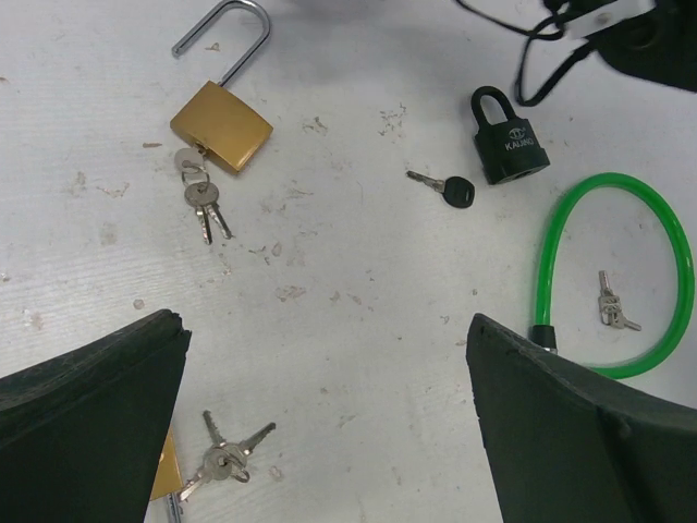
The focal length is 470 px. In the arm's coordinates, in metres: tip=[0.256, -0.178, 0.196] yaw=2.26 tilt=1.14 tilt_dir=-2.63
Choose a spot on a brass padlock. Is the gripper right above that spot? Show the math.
Brass padlock: at (217, 124)
Going straight down, the gripper lands at: (232, 346)
Offset right in the picture ≈ -0.023 m
Offset up in the picture ≈ 0.150 m
Picture right, in the arm's axes = (cos(yaw), sin(yaw)) = (cos(2.26), sin(2.26)) = (-0.636, 0.772)
Picture up, in the arm's axes = (-sin(yaw), cos(yaw)) = (-0.772, -0.636)
Move = offset right * picture right + offset up * picture up = -0.023 * (-0.636, 0.772) + 0.150 * (-0.772, -0.636) = (-0.101, -0.113) m
Goal = tip + move = (0.256, -0.178) + (-0.101, -0.113) = (0.155, -0.291) m
Length of the move = sqrt((-0.101)^2 + (-0.113)^2) = 0.152 m
Lined up (within 0.02 m)? 0.152 >= 0.02, so no
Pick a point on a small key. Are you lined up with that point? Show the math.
Small key: at (457, 190)
Going straight down, the gripper lands at: (232, 346)
Offset right in the picture ≈ 0.179 m
Offset up in the picture ≈ 0.136 m
Picture right, in the arm's axes = (cos(yaw), sin(yaw)) = (cos(2.26), sin(2.26)) = (-0.636, 0.772)
Picture up, in the arm's axes = (-sin(yaw), cos(yaw)) = (-0.772, -0.636)
Move = offset right * picture right + offset up * picture up = 0.179 * (-0.636, 0.772) + 0.136 * (-0.772, -0.636) = (-0.219, 0.052) m
Goal = tip + move = (0.256, -0.178) + (-0.219, 0.052) = (0.037, -0.126) m
Length of the move = sqrt((-0.219)^2 + 0.052^2) = 0.225 m
Lined up (within 0.02 m)? 0.225 >= 0.02, so no
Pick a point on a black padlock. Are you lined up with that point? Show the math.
Black padlock: at (512, 155)
Going straight down, the gripper lands at: (232, 346)
Offset right in the picture ≈ 0.221 m
Offset up in the picture ≈ 0.165 m
Picture right, in the arm's axes = (cos(yaw), sin(yaw)) = (cos(2.26), sin(2.26)) = (-0.636, 0.772)
Picture up, in the arm's axes = (-sin(yaw), cos(yaw)) = (-0.772, -0.636)
Move = offset right * picture right + offset up * picture up = 0.221 * (-0.636, 0.772) + 0.165 * (-0.772, -0.636) = (-0.268, 0.066) m
Goal = tip + move = (0.256, -0.178) + (-0.268, 0.066) = (-0.012, -0.112) m
Length of the move = sqrt((-0.268)^2 + 0.066^2) = 0.276 m
Lined up (within 0.02 m)? 0.276 >= 0.02, so no
